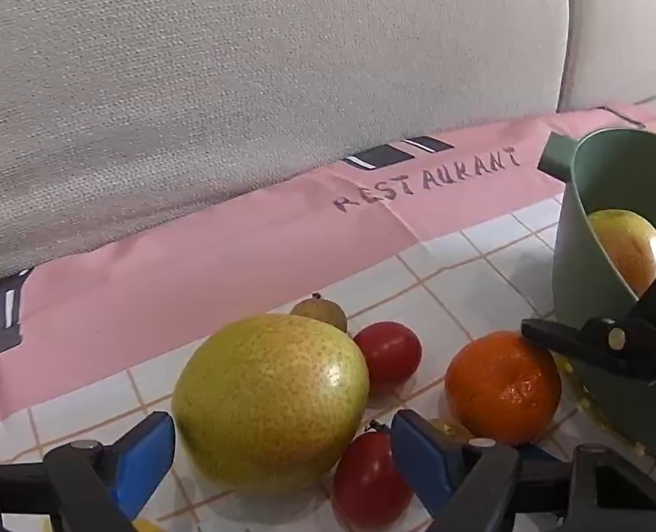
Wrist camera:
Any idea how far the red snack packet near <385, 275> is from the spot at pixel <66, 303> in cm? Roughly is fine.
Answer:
red snack packet not found
Is there a tomato in view?
Answer:
yes
Distance of the green bowl from the lens in cm? Roughly is fine.
Answer:
18 cm
